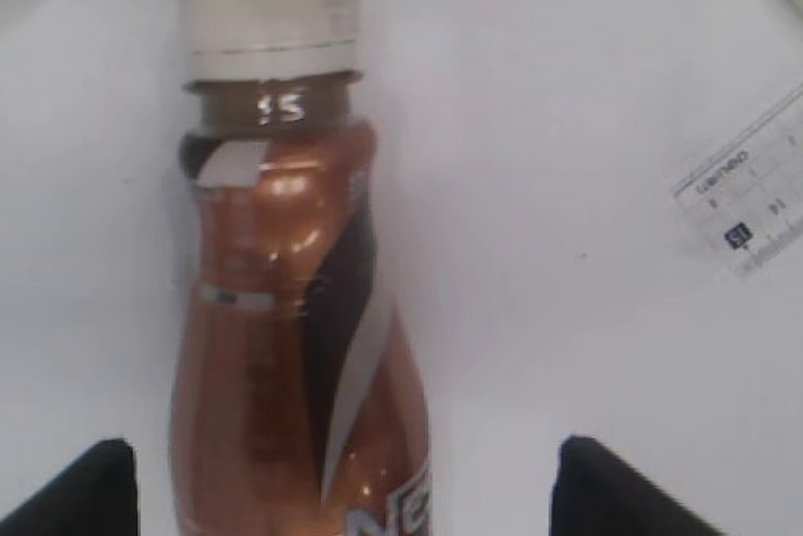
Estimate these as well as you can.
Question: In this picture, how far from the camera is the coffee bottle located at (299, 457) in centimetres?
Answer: Around 14.3cm.

